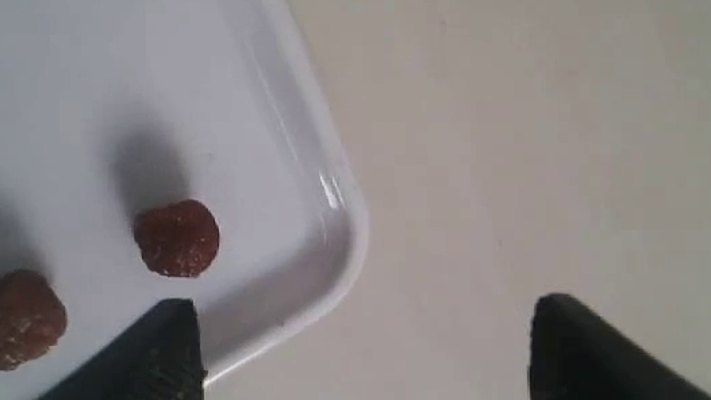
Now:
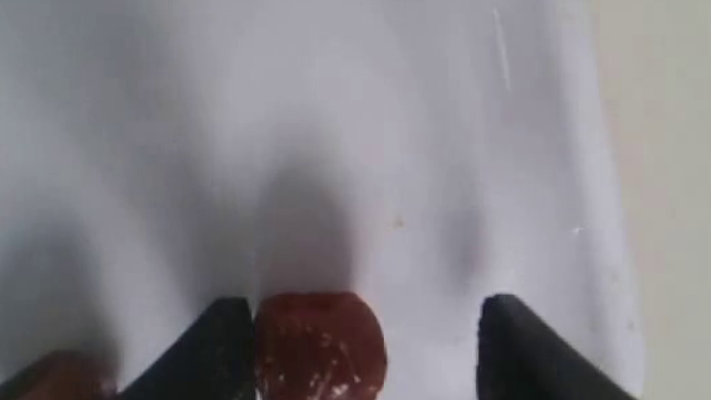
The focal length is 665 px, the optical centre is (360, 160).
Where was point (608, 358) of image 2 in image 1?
[348, 211]
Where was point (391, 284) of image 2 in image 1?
[212, 193]
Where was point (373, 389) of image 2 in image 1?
[215, 247]
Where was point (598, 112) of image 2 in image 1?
[311, 71]
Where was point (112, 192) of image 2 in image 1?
[24, 168]
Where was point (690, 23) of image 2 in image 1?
[350, 14]
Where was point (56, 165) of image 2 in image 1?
out of view
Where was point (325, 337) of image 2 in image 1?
[179, 221]
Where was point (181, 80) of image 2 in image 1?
[56, 92]
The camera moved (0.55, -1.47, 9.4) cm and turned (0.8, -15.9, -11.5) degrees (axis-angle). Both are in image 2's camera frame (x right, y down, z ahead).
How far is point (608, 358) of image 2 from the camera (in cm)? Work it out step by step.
Same point in image 1: (348, 211)
Lens distortion: small
With the camera's turn undone = (348, 211) rotated by (-0.8, 15.9, 11.5) degrees = (524, 238)
Disparity in y = 238 - 358 = -120 px
Pixels from centre = 238 - 160 = 78 px
Depth = (focal length * move down - pixels from centre * move ahead) / disparity = (665 * (-1.47) - 78 * 9.4) / (-120) = (-977.55 - 733.2) / (-120) = -1710.75 / (-120) = 14.3 cm
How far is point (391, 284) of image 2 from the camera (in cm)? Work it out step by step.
Same point in image 1: (212, 193)
Lens distortion: small
With the camera's turn undone = (212, 193) rotated by (-0.8, 15.9, 11.5) degrees = (393, 190)
Disparity in y = 190 - 284 = -94 px
Pixels from centre = 190 - 160 = 30 px
Depth = (focal length * move down - pixels from centre * move ahead) / disparity = (665 * (-1.47) - 30 * 9.4) / (-94) = (-977.55 - 282) / (-94) = -1259.55 / (-94) = 13.4 cm
